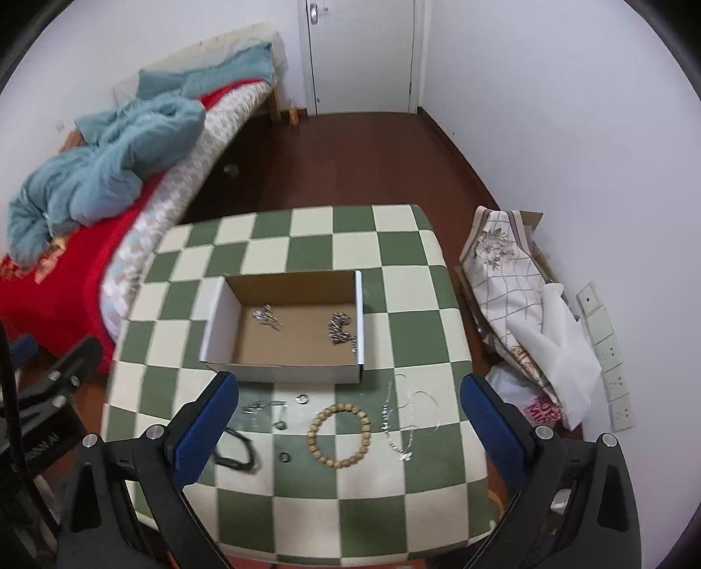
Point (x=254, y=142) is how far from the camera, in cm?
About 164cm
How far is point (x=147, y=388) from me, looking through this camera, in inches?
About 12in
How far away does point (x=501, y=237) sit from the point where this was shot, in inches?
About 27in
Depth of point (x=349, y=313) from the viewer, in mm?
About 372mm
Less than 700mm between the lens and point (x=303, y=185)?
Nope
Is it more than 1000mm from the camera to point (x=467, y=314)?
Nope
